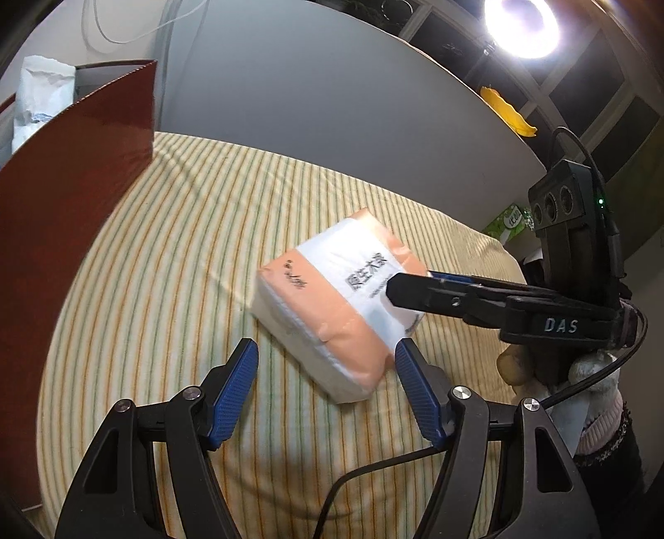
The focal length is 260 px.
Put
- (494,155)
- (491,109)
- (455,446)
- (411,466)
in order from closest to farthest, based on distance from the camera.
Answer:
(455,446) < (411,466) < (491,109) < (494,155)

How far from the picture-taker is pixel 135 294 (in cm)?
12.5

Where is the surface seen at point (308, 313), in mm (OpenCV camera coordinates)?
(-9, 18, 121)

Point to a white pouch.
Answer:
(42, 96)

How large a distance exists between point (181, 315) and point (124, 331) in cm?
3.9

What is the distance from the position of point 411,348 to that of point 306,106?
562mm

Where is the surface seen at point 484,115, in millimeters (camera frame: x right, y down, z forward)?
(402, -408, 466)

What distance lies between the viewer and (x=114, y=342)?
106 mm

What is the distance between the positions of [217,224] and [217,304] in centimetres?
6.5

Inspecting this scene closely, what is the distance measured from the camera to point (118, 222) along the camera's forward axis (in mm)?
140

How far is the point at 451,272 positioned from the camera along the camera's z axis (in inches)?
10.58

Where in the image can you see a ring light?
[523, 25]

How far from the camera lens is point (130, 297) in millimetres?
123

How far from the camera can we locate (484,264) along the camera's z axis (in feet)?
1.055

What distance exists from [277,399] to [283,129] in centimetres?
57.7

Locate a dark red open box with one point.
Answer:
(62, 206)

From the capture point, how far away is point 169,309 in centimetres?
13.2

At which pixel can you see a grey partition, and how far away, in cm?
[333, 102], 47.5 cm

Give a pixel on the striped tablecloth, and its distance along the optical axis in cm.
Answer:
(166,269), 14.3 cm

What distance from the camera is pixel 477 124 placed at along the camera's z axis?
49.2 cm

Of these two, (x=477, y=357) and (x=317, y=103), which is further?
(x=317, y=103)

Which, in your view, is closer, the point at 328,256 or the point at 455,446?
the point at 455,446
